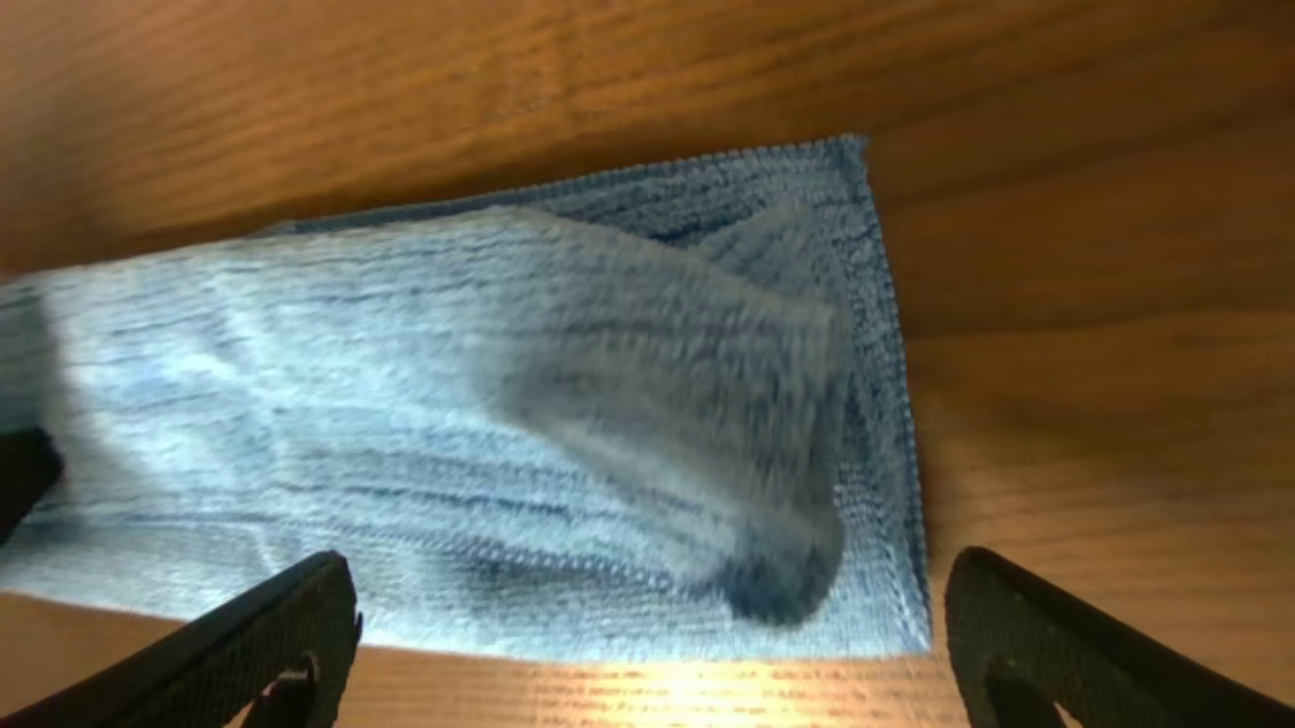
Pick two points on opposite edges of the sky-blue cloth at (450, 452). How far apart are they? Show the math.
Actual size: about 11.5 cm
Endpoints: (424, 204), (471, 652)
Size in the image = sqrt((471 - 424)^2 + (652 - 204)^2) = 450 px
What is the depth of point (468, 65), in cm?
16.8
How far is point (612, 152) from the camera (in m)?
0.15
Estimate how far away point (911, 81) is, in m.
0.13
